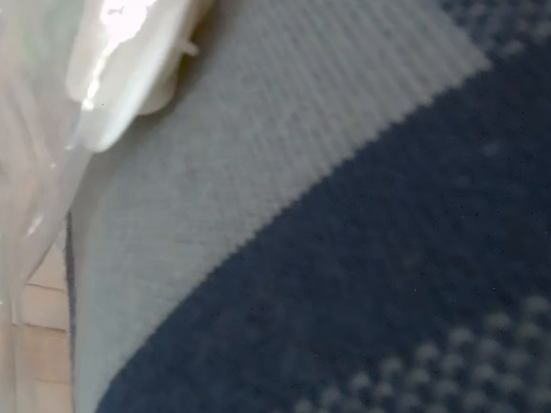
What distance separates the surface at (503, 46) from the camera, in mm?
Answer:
around 56 millimeters
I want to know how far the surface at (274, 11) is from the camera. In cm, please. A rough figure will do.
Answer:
around 7 centimeters
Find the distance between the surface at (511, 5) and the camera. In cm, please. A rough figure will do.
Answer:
around 6 centimeters
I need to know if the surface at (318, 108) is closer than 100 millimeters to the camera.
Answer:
yes
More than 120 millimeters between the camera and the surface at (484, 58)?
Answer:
no
